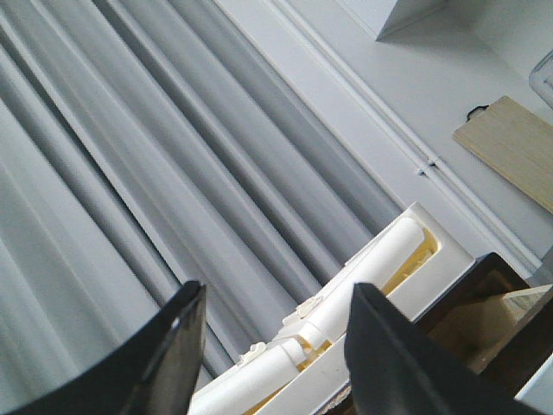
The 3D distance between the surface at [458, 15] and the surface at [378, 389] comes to 170.3 cm.
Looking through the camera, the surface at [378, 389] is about 8.9 cm away.
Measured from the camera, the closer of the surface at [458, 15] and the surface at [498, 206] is the surface at [498, 206].
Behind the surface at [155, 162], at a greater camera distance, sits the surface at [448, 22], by 51.8 cm.
